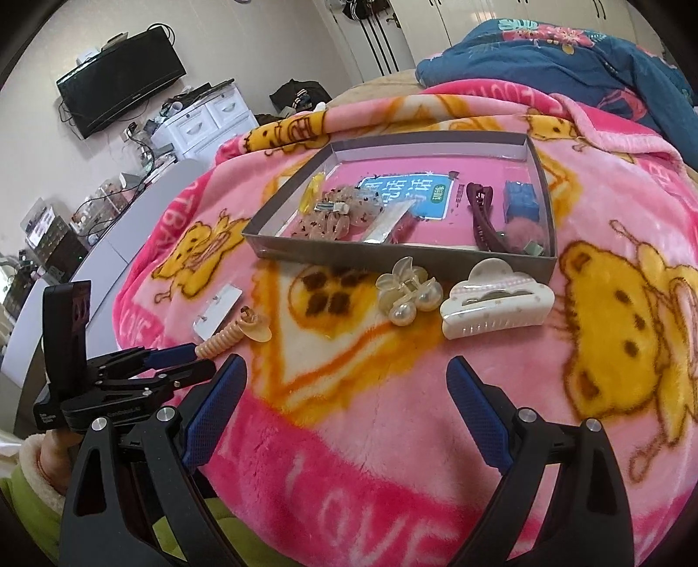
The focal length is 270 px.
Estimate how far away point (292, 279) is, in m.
0.262
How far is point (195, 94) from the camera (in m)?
1.080
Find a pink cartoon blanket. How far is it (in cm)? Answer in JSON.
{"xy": [371, 436], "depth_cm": 14.3}
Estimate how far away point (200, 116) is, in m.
1.086
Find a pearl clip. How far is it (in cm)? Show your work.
Pixel: (406, 297)
Endpoints: (383, 313), (428, 275)
Apparent size = √((428 − 383)² + (313 − 275)²) = 59 px
Real size ≈ 4.2 cm
Distance from the camera = focal length × real size ÷ apparent size = 270 × 4.2 ÷ 59 = 19.2 cm
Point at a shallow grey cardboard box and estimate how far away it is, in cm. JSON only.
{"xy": [393, 257], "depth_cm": 20.1}
